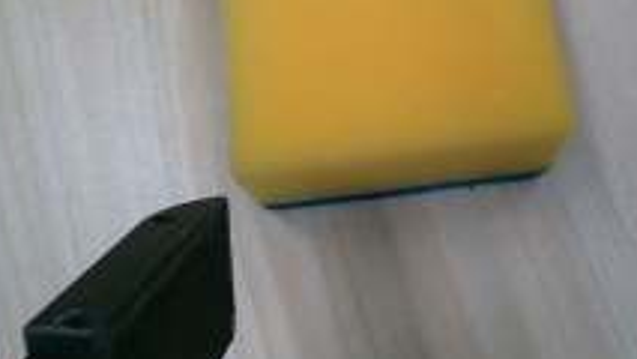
I want to know how far the sponge at pixel (x=390, y=7) is from the camera.
[A] 13 cm
[B] 24 cm
Answer: A
How far away does the spot at (x=447, y=348) sit from the point where this was shot?
[A] 29 cm
[B] 15 cm
[C] 21 cm
Answer: B
The spot at (x=159, y=73) — depth?
[A] 27 cm
[B] 18 cm
Answer: B
